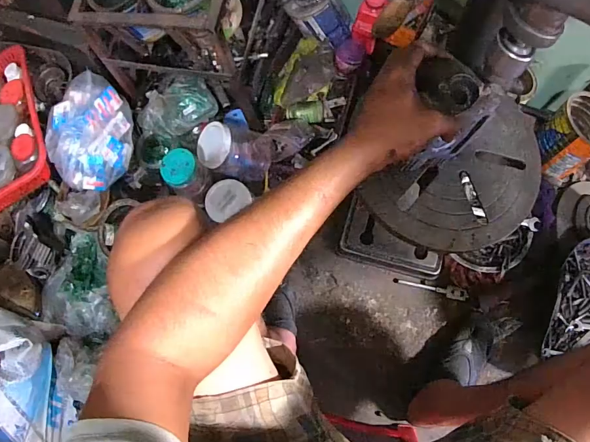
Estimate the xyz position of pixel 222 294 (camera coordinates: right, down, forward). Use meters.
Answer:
(-0.055, 0.056, 0.298)

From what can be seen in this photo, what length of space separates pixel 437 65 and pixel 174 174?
0.496 meters

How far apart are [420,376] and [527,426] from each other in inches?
15.23

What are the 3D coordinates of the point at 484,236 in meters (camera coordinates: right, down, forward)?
(0.239, 0.022, 0.473)

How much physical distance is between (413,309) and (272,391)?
51.5 cm

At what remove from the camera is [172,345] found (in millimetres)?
272

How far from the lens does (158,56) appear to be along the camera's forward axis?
90.8 centimetres

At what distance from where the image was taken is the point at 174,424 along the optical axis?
257mm

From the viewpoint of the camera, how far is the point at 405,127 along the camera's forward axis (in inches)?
14.21

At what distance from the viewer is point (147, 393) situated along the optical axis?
248 millimetres

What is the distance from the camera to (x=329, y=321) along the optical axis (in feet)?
2.801

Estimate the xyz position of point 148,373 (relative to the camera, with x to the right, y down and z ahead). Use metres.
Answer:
(-0.106, 0.105, 0.253)

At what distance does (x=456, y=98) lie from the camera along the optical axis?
39.9 cm

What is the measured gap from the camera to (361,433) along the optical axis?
2.519 feet

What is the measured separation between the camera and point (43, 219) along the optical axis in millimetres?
782
